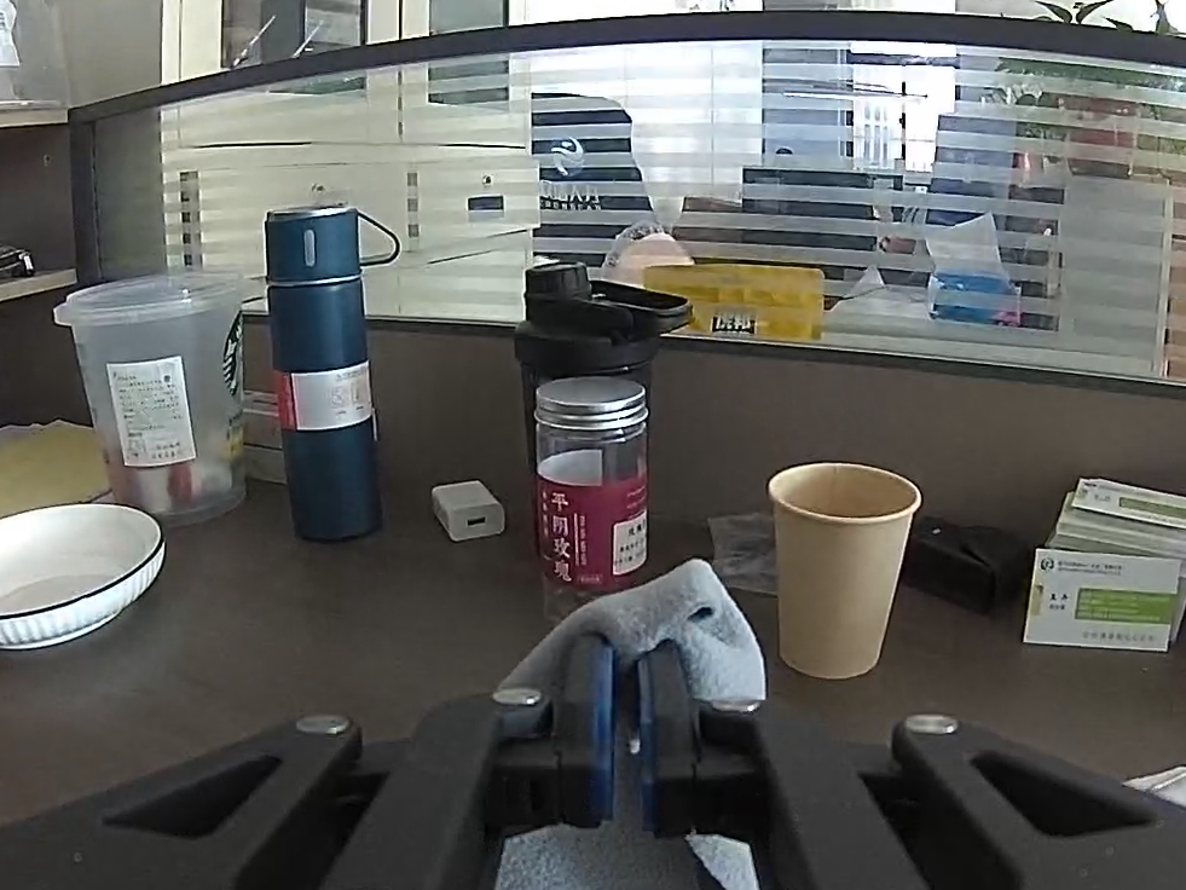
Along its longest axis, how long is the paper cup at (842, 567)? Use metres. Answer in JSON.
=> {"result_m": 0.115}
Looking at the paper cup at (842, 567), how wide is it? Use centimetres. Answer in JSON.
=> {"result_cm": 6.2}
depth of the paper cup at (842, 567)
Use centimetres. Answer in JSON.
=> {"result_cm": 42.3}
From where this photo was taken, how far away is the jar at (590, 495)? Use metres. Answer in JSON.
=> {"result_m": 0.477}
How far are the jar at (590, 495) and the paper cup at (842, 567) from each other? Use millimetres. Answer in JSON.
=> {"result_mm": 138}
